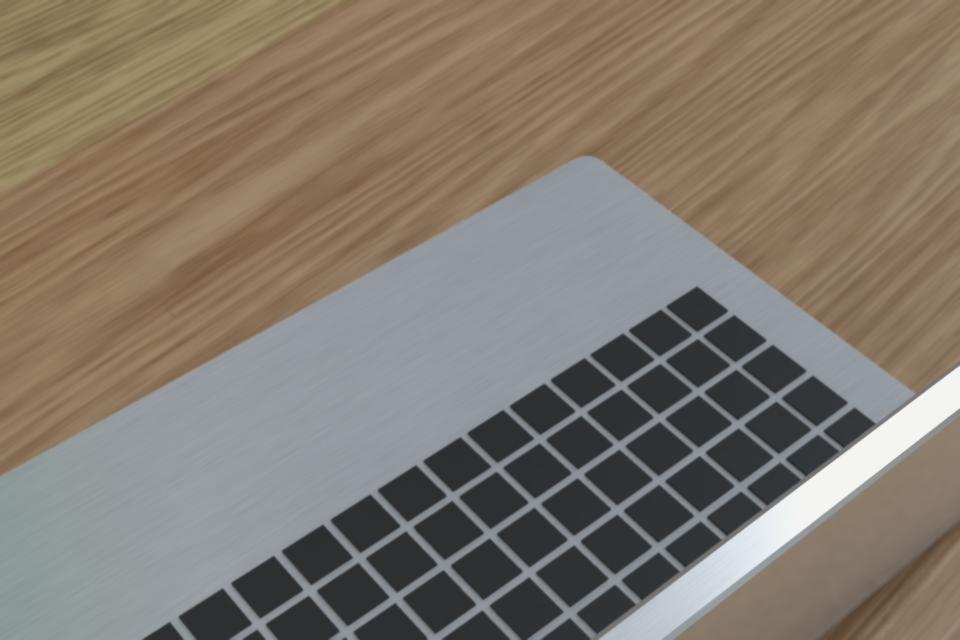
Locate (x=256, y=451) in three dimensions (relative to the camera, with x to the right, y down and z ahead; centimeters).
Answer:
(-7.5, 4.4, 49.6)

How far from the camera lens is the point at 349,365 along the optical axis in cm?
52.3

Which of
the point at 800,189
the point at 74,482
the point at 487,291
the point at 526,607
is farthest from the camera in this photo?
the point at 800,189

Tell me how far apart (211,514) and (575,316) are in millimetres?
151

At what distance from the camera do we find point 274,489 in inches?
19.12

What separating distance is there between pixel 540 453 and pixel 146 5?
1.40 m

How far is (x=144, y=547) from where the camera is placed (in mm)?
469

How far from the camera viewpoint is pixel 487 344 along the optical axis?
1.743ft

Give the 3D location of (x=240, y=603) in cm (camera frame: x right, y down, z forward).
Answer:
(-7.4, 8.7, 45.5)

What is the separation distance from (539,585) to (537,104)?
256 mm

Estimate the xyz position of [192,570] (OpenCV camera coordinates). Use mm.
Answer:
(-90, 78, 463)

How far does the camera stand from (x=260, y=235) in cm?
58.6

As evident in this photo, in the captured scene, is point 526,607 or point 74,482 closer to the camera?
point 526,607

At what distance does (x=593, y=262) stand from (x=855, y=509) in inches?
11.60

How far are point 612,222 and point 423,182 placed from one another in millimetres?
84

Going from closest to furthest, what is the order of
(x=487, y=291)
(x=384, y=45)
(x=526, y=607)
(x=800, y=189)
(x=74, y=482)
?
(x=526, y=607) → (x=74, y=482) → (x=487, y=291) → (x=800, y=189) → (x=384, y=45)

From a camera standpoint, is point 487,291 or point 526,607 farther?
point 487,291

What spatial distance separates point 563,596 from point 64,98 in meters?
1.32

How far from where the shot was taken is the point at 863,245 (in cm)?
58.7

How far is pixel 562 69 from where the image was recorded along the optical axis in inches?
26.12

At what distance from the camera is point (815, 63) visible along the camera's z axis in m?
0.67

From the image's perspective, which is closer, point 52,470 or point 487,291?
point 52,470

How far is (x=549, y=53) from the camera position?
0.67 metres
